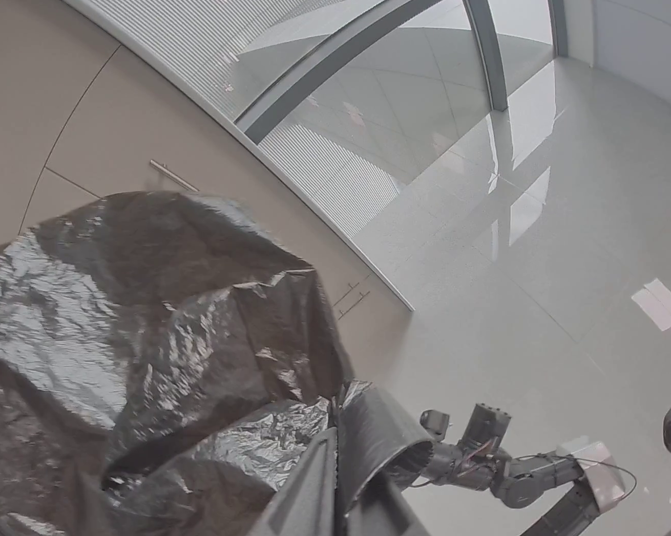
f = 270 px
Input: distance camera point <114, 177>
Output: 353 mm.
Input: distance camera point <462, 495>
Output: 706 mm.
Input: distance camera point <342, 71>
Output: 903 mm.
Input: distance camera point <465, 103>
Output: 1273 mm.
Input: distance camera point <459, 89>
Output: 1199 mm.
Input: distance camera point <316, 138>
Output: 1038 mm.
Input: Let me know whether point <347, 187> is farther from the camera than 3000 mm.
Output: No.
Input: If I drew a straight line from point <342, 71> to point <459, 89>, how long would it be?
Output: 716 mm.
